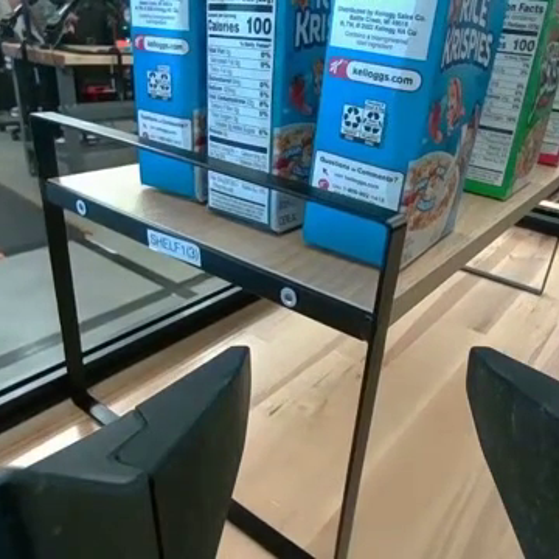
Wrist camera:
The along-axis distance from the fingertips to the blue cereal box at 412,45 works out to 7.1 centimeters.
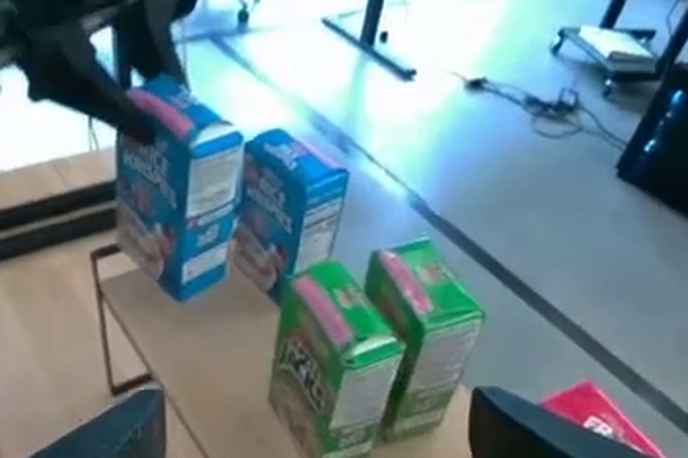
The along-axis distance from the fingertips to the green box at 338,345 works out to 21.3 centimeters.
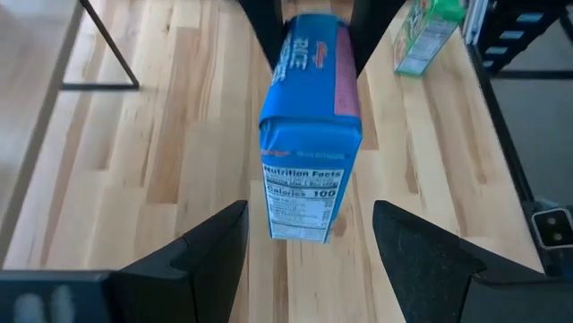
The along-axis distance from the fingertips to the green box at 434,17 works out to 31.1 centimeters.
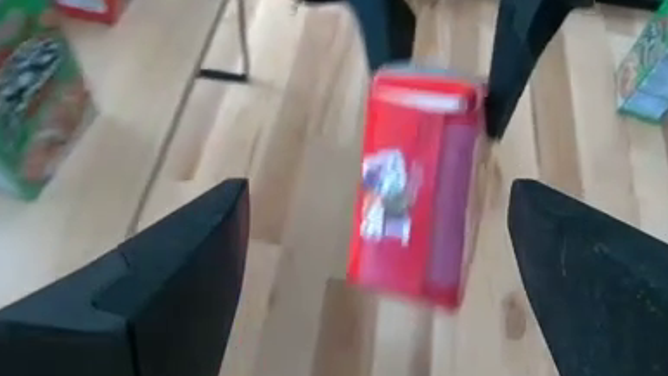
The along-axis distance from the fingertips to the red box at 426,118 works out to 6.9 centimeters.
